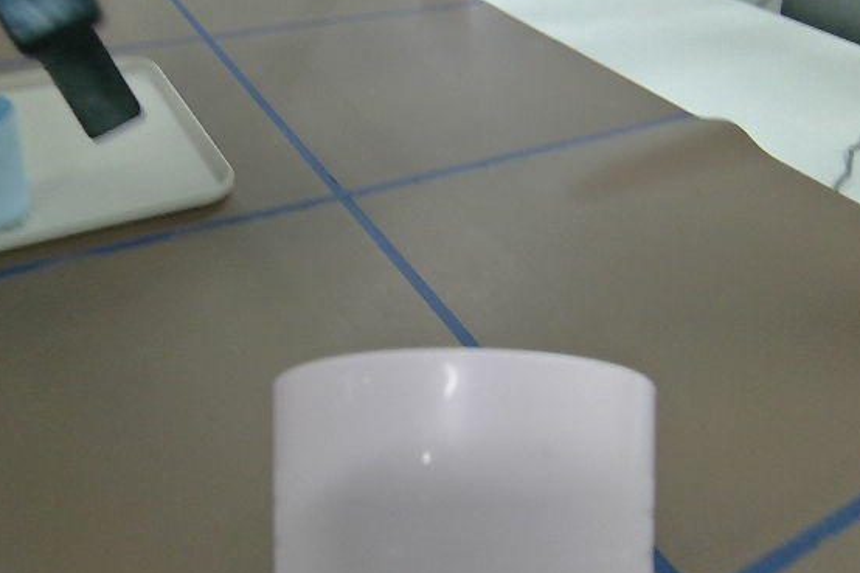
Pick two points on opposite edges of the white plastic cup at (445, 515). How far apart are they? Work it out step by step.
True size ≈ 5.7 cm
Edges: (275, 515), (651, 515)
Size in pixels = 651 − 275 = 376 px
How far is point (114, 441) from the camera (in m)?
0.392
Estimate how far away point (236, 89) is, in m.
0.749
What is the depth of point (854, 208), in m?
0.605
